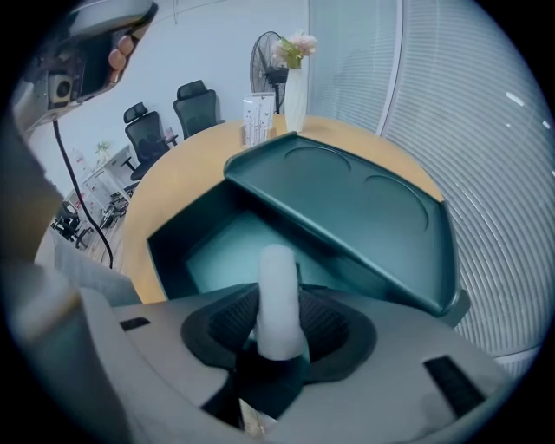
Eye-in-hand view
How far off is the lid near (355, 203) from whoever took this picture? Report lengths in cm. 10.7 cm
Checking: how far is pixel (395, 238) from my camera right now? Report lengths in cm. 8.4 cm
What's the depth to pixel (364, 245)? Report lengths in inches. 3.2 in
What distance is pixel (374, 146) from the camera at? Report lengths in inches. 14.9 in
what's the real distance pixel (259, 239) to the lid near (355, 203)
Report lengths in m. 0.114 m
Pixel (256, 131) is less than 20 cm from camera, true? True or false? False
